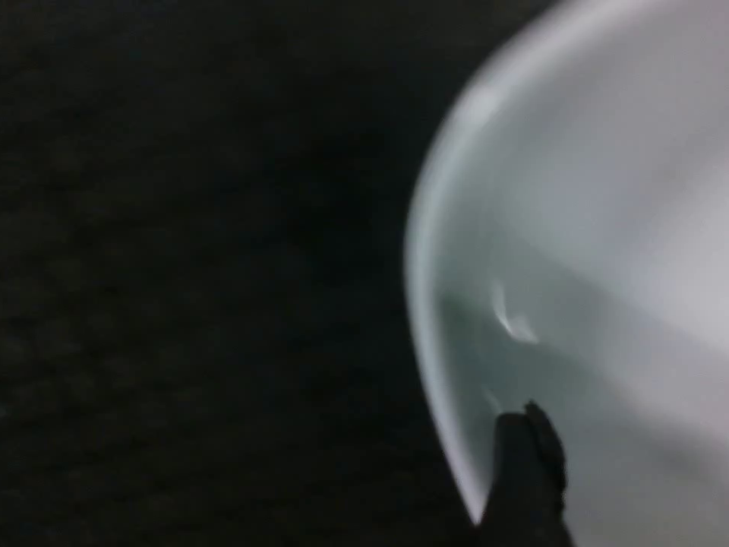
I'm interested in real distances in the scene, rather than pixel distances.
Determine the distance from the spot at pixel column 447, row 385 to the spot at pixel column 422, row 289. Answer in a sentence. The distance separating the spot at pixel column 447, row 385 and the spot at pixel column 422, row 289 is roughly 2.0 centimeters.
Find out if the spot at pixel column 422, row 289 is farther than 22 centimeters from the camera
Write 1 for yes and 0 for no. 0
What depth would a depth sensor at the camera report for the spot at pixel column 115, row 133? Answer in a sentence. In camera coordinates, the spot at pixel column 115, row 133 has a depth of 13.6 centimeters.
